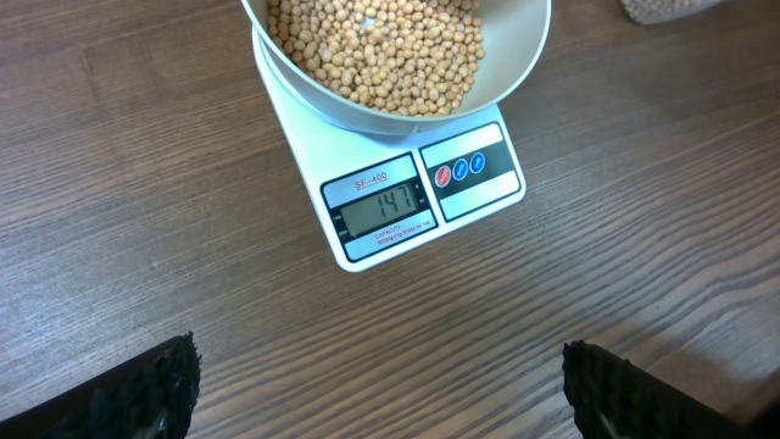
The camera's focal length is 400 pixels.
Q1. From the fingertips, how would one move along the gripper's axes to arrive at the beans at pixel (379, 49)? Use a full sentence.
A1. 7 millimetres left, 60 millimetres up and 193 millimetres forward to get there.

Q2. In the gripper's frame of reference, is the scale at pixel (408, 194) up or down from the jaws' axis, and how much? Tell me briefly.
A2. Go 30 millimetres down.

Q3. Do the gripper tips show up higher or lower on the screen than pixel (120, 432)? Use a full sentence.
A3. The gripper tips are higher in the picture.

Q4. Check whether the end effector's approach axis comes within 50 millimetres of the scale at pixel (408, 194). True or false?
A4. true

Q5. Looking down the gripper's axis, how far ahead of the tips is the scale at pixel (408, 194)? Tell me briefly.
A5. Around 179 millimetres to go.

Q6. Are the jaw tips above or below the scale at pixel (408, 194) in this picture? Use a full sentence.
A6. In the picture, the jaw tips are below the scale at pixel (408, 194).

